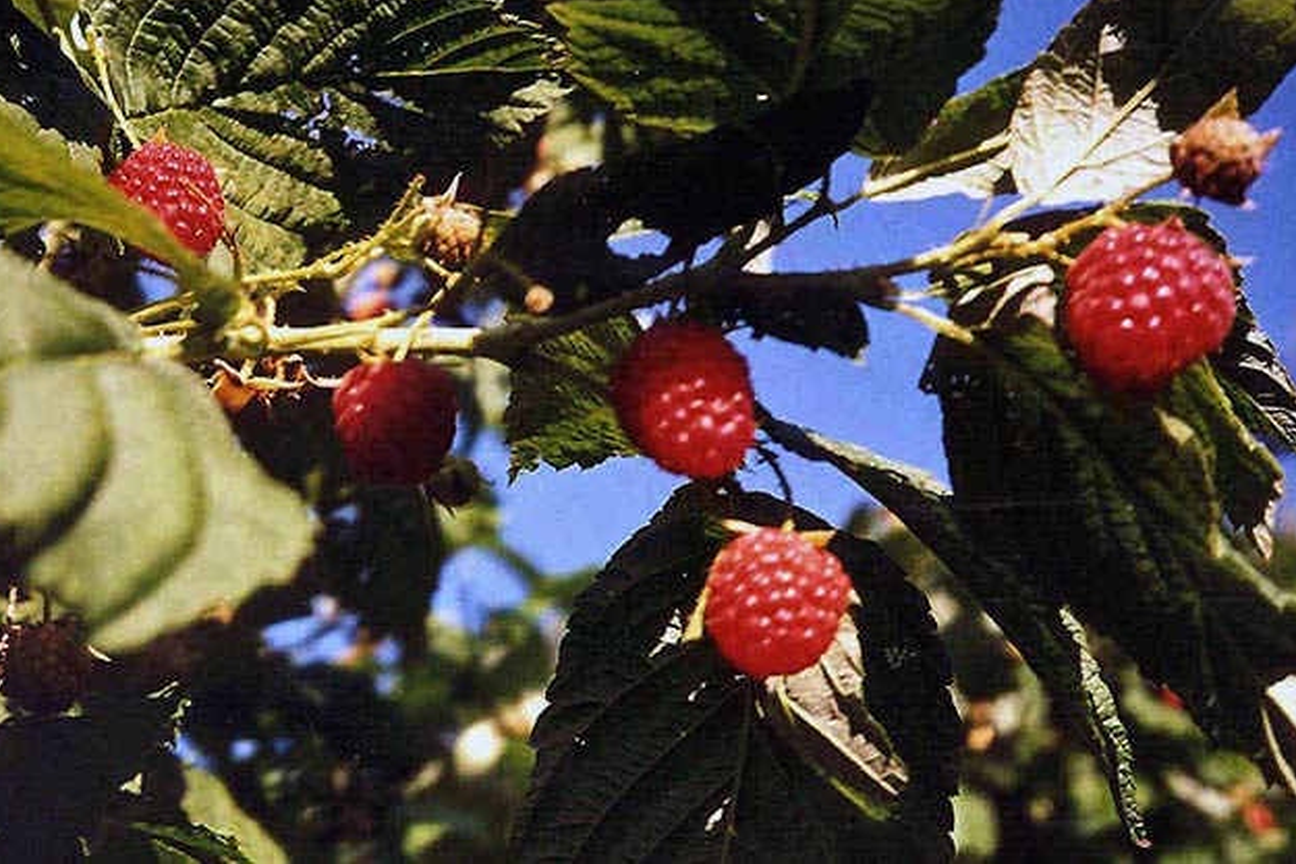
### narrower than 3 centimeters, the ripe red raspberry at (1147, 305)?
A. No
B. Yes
B

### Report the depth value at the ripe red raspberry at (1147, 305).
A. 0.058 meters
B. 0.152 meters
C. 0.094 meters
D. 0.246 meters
D

